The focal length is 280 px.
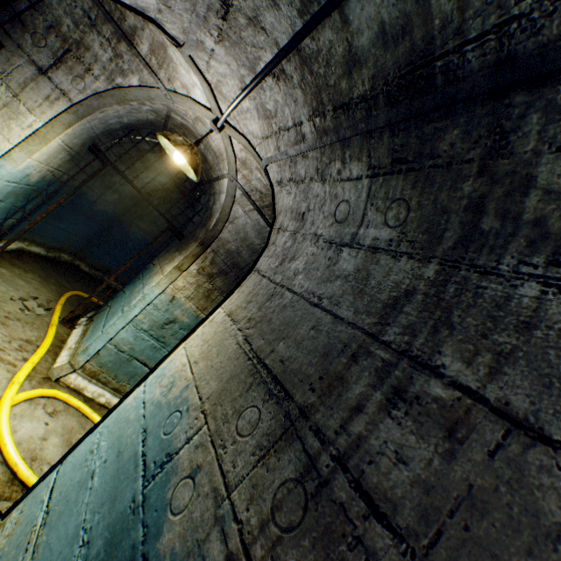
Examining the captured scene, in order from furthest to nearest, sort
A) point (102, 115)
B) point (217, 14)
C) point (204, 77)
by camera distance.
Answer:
point (102, 115)
point (204, 77)
point (217, 14)

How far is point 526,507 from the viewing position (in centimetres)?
50

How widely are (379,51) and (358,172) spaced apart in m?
0.44

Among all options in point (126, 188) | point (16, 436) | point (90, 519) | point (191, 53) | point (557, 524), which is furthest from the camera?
point (126, 188)

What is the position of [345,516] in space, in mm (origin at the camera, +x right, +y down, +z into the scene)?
(152, 549, 652)

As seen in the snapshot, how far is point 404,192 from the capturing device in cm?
107

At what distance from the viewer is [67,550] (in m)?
1.13

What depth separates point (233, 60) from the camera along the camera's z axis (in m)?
1.73

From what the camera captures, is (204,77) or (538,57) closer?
(538,57)

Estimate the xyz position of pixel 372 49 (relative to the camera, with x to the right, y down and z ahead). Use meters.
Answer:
(0.35, -0.87, 1.06)

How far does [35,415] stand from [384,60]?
3687 millimetres

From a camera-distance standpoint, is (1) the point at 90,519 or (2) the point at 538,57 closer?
(2) the point at 538,57

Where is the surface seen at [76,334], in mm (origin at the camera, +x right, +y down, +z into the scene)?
(-2923, 773, 4023)

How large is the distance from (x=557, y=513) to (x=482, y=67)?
1053 mm

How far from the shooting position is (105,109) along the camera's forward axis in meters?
2.91

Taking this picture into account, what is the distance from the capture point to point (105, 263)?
7004 mm

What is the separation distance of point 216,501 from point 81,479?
3.37ft

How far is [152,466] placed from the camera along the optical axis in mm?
1168

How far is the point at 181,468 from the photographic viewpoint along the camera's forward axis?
1064 millimetres

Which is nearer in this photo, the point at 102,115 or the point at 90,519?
the point at 90,519

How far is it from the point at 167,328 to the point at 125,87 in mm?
2642

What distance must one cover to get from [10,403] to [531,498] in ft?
11.0

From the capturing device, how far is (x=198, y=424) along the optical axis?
118 cm
